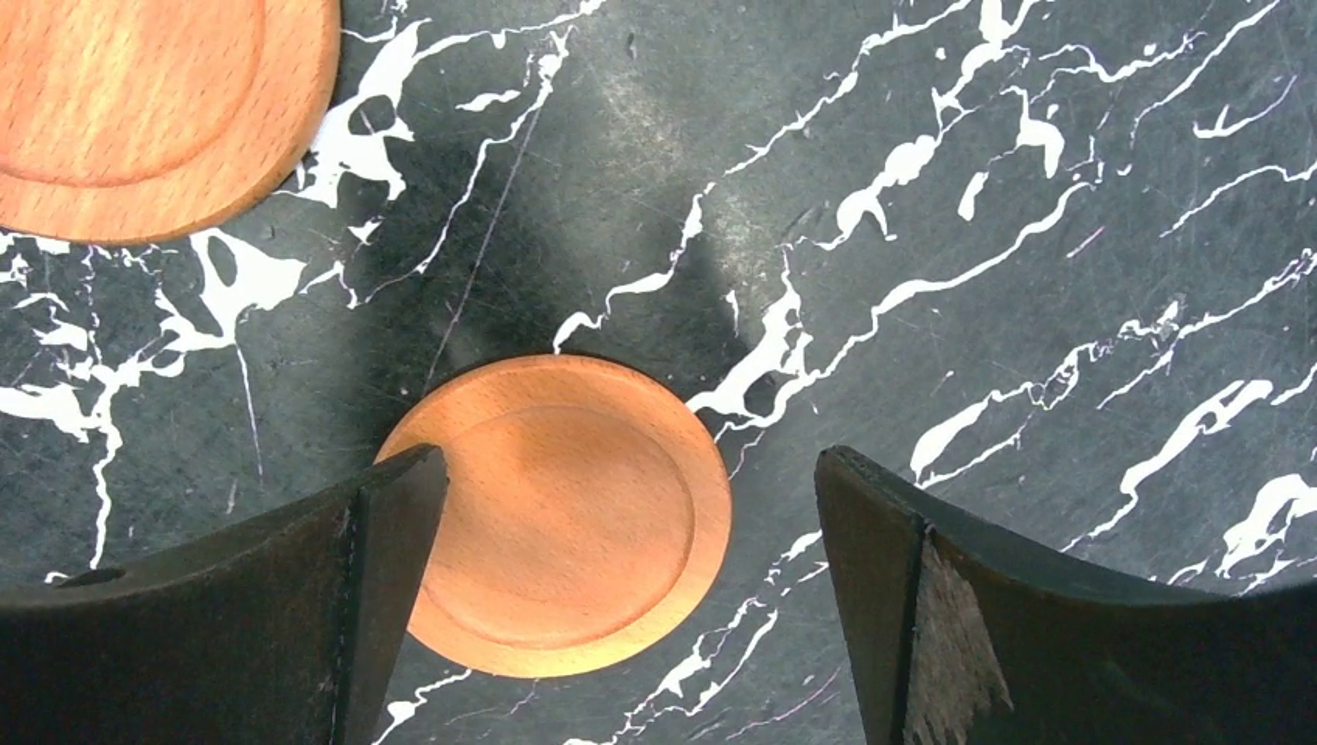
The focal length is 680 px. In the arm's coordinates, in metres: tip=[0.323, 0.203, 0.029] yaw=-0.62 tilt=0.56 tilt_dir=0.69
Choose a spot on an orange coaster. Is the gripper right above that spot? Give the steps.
Orange coaster: at (587, 511)
Where the gripper would land: (620, 445)
Offset right in the picture: about -0.008 m
Offset up in the picture: about -0.018 m
Picture right, in the arm's axes = (cos(yaw), sin(yaw)) = (cos(-0.62), sin(-0.62)) = (0.814, -0.581)
Picture up, in the arm's axes = (-sin(yaw), cos(yaw)) = (0.581, 0.814)
Move = offset right * picture right + offset up * picture up = -0.008 * (0.814, -0.581) + (-0.018) * (0.581, 0.814) = (-0.017, -0.010) m
New position = tip + move = (0.323, 0.203) + (-0.017, -0.010) = (0.306, 0.193) m
Length of the move = sqrt((-0.017)^2 + (-0.010)^2) = 0.01972 m
Lined up (within 0.02 m)? 0.01972 < 0.02, so yes
